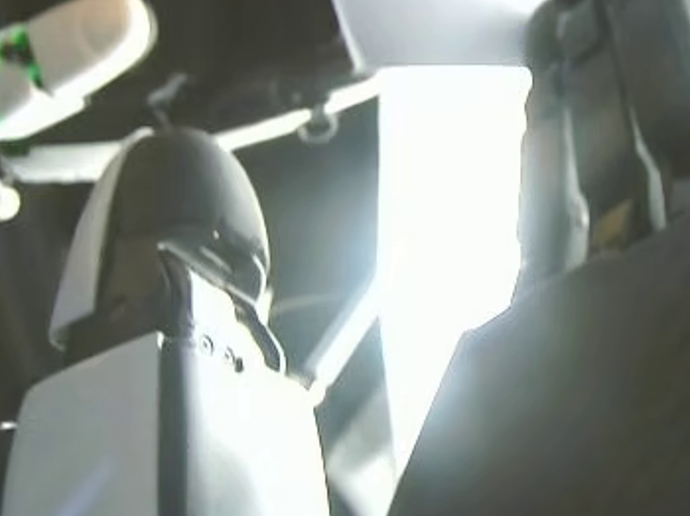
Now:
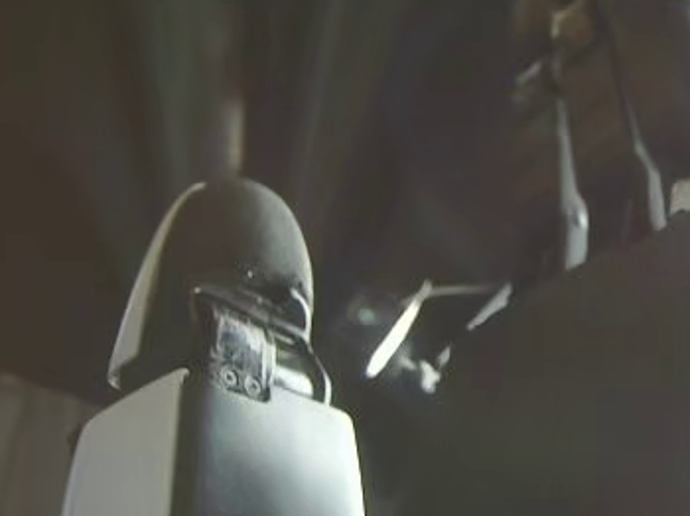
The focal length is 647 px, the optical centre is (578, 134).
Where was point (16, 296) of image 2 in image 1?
out of view
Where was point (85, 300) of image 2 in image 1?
out of view
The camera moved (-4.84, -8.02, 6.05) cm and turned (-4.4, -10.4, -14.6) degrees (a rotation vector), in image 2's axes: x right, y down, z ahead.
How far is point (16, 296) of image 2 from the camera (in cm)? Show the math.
In image 1: out of view, so can't triangulate
Depth ≈ 77.8 cm
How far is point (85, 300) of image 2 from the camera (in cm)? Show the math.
In image 1: out of view, so can't triangulate
Depth ≈ 79.0 cm
